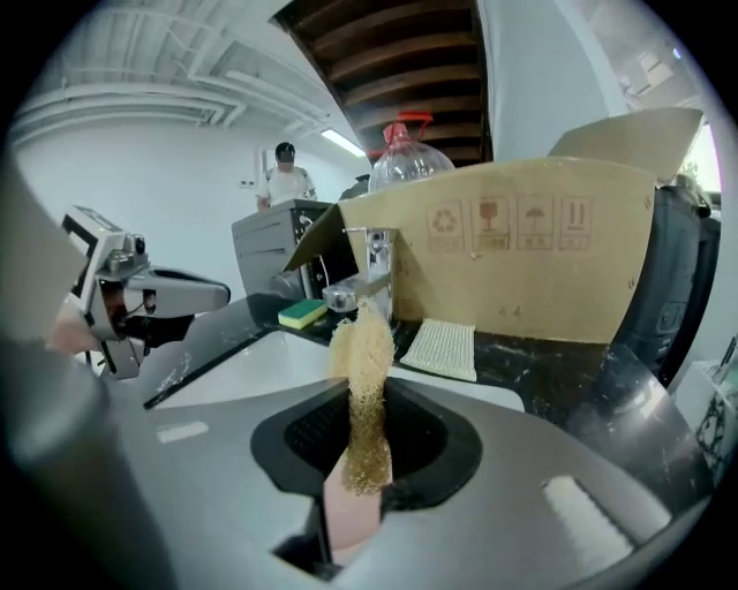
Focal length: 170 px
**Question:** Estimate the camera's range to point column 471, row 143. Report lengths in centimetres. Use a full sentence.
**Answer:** The distance from the camera to point column 471, row 143 is 128.5 centimetres.

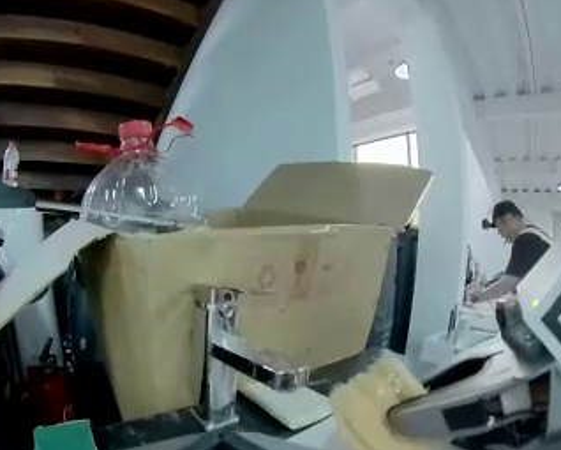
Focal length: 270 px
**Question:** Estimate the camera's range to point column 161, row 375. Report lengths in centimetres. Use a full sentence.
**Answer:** The distance from the camera to point column 161, row 375 is 26.7 centimetres.

